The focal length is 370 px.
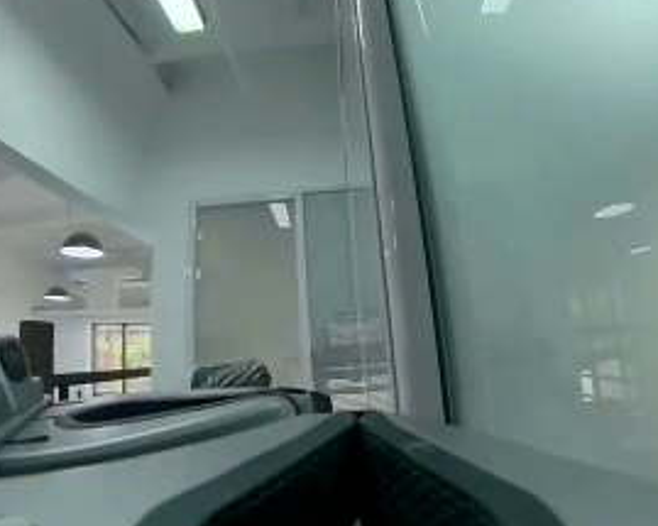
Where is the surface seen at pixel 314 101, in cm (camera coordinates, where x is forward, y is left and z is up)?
(326.5, 15.8, 150.1)

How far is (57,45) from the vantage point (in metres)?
1.817

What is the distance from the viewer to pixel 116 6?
222.0 cm

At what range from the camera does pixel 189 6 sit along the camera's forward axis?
1797mm

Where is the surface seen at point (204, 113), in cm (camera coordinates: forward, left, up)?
(326.4, 119.3, 138.1)

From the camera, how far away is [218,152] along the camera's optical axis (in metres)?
3.226

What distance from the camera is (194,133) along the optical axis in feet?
10.644

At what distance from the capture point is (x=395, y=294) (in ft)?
1.032

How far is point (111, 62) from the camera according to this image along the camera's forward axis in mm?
2391

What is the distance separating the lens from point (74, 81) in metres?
2.057

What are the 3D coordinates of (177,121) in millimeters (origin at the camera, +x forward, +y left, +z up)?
(3252, 1449, 1311)

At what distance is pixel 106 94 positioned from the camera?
94.87 inches
